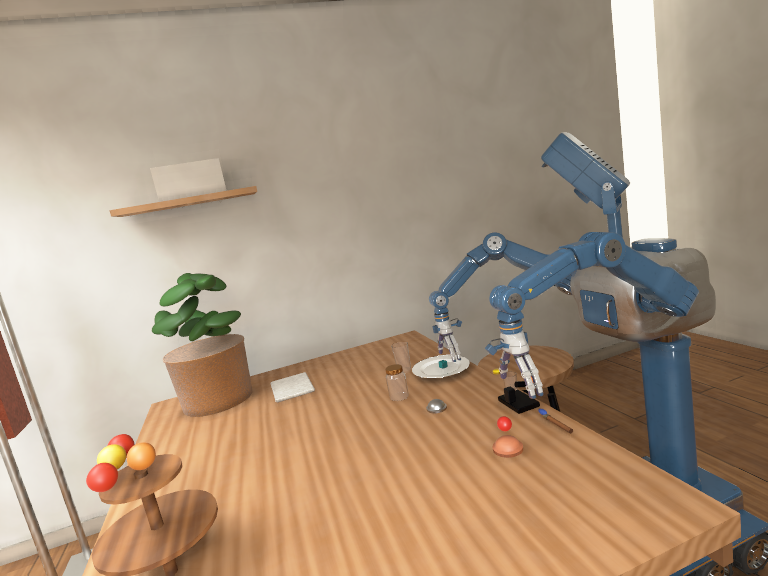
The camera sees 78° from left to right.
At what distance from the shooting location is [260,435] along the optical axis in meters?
1.81

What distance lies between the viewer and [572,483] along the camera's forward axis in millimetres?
1218

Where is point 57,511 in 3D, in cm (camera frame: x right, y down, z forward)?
(-181.3, 124.1, 261.5)

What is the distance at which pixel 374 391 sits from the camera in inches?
79.45

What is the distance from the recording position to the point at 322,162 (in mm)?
2829

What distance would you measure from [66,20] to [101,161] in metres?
0.69

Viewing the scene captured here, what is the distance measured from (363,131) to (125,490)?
92.61 inches

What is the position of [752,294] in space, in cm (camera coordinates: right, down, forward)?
(263.7, 4.7, 336.9)

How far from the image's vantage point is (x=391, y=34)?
2.86 metres

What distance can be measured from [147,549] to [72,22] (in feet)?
8.28

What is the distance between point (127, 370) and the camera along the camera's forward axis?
2635 millimetres

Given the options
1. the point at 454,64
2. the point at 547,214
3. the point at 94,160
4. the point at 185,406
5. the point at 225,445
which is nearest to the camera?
the point at 225,445

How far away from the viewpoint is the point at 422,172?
9.974 ft

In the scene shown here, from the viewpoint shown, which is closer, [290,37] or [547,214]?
[290,37]

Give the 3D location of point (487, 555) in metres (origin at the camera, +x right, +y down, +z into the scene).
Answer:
(0.228, 0.590, 1.038)

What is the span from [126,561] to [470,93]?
2.99 m

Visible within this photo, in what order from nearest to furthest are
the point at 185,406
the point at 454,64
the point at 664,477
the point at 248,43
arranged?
1. the point at 664,477
2. the point at 185,406
3. the point at 248,43
4. the point at 454,64

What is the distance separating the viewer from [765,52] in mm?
2948

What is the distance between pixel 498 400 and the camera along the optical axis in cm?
172.4

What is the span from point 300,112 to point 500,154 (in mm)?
1362

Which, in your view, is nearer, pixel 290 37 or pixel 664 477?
pixel 664 477

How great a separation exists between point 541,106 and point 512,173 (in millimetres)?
506

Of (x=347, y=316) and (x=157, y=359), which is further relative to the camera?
(x=347, y=316)
